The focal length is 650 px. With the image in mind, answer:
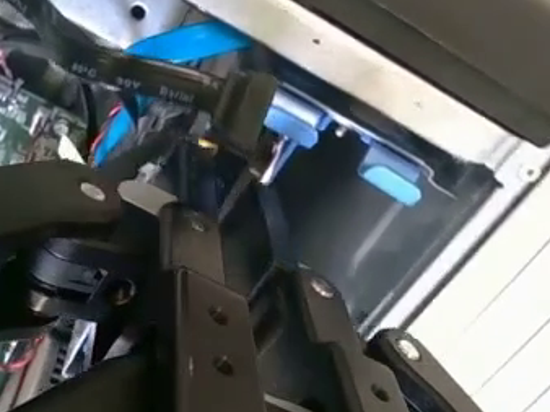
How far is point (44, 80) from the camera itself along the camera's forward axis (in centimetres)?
29.5

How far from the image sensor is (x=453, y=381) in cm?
11.8

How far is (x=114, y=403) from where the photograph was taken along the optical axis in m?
0.08

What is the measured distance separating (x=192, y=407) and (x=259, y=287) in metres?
0.06

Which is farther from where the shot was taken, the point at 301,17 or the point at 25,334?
the point at 301,17

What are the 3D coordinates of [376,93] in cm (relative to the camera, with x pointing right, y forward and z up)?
(2.2, 14.9, 2.5)

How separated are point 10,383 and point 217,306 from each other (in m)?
0.25

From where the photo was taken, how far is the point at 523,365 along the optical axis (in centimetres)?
41.4

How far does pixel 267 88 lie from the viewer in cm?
12.2

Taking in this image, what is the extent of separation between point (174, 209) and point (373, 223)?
0.11 metres

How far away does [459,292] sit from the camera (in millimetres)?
384

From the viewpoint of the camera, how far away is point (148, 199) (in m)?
0.13

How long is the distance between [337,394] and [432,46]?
0.08m

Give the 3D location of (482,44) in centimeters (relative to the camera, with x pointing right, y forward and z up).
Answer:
(4.5, 14.6, 3.5)

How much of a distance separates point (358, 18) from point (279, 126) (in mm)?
33

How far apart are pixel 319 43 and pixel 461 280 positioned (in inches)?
10.55

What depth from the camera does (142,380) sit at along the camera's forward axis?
8.4 centimetres

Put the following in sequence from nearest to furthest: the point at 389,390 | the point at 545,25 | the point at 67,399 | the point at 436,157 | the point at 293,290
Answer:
1. the point at 67,399
2. the point at 389,390
3. the point at 293,290
4. the point at 545,25
5. the point at 436,157

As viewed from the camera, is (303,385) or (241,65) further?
(241,65)

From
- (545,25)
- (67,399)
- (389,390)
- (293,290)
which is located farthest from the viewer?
(545,25)

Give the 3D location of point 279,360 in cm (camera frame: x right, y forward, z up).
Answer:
(0.1, 11.4, -2.7)

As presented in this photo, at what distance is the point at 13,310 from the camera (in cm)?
9.9

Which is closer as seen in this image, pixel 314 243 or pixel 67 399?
pixel 67 399
